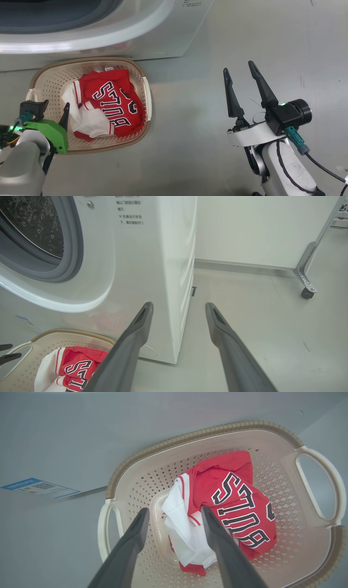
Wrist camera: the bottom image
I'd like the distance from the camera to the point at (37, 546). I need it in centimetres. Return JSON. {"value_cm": 23.4}
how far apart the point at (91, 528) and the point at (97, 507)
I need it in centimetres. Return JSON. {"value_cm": 4.4}
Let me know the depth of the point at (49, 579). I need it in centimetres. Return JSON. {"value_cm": 22.8}
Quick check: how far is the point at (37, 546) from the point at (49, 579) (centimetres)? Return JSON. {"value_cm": 6.5}
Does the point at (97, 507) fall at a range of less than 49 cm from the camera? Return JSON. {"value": true}
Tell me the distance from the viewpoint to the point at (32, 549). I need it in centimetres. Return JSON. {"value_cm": 23.1}
